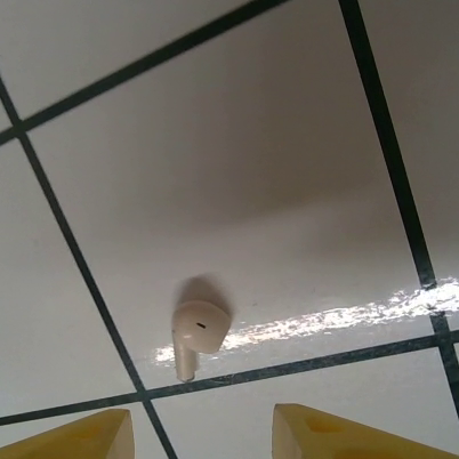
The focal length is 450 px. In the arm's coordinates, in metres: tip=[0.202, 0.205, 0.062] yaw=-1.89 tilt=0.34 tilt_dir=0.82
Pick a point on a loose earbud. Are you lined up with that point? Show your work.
Loose earbud: pixel (196, 325)
Where the gripper would land: (252, 322)
Error right in the image ≈ -0.015 m
Error up in the image ≈ 0.001 m
Image right, in the arm's axes = (cos(yaw), sin(yaw)) = (cos(-1.89), sin(-1.89)) = (-0.314, -0.949)
Image up, in the arm's axes = (-sin(yaw), cos(yaw)) = (0.949, -0.314)
Move = error right * image right + error up * image up = -0.015 * (-0.314, -0.949) + 0.001 * (0.949, -0.314) = (0.006, 0.014) m
Target = tip + move = (0.202, 0.205) + (0.006, 0.014) = (0.208, 0.219) m
Length of the move = sqrt(0.006^2 + 0.014^2) = 0.015 m
Lined up (within 0.02 m)? 0.015 < 0.02, so yes
